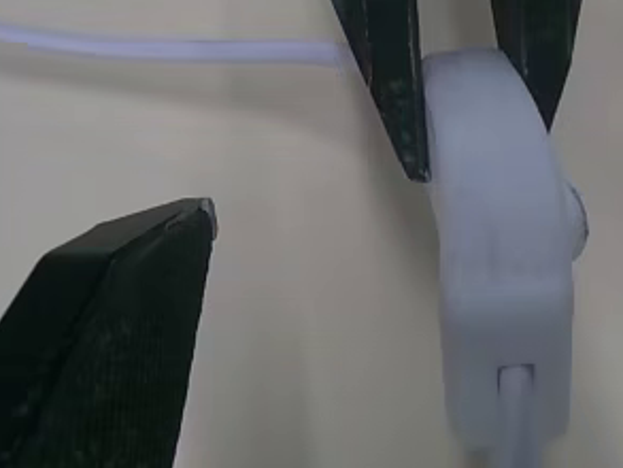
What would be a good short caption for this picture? Dark gripper tips around a white corded device
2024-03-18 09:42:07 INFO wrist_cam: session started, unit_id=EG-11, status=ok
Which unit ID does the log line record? The log line records the unit ID EG-11.
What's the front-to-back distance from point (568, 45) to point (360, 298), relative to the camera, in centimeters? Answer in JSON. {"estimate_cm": 6.7}
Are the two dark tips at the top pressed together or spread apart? Spread apart
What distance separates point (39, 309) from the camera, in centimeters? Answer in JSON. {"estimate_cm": 7.4}
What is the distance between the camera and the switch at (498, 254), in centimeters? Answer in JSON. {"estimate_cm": 8.2}
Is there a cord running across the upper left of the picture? Yes, there is.
